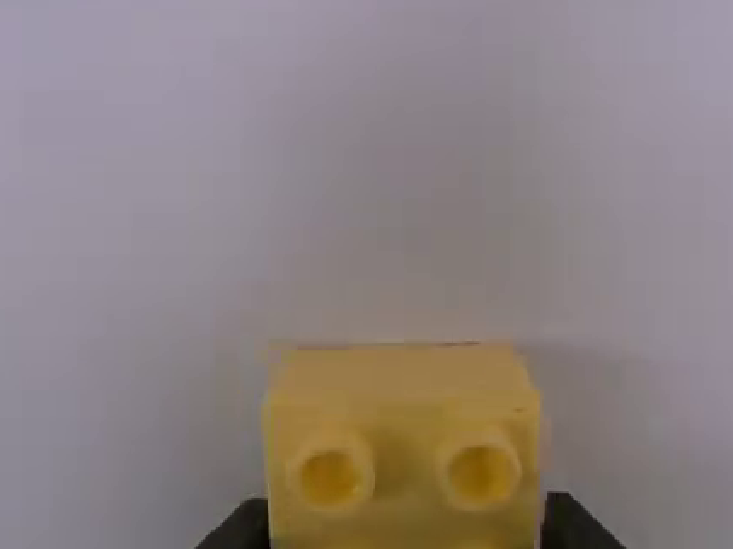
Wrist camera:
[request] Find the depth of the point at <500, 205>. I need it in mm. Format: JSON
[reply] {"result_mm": 90}
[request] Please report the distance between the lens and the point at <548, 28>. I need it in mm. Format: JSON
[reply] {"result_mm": 85}
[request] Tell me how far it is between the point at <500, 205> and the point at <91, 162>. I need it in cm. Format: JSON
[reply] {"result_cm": 5.4}
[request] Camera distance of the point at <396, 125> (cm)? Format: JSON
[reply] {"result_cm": 8.8}
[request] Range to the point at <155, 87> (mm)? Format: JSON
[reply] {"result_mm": 88}
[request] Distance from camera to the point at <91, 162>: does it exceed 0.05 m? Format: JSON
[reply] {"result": true}
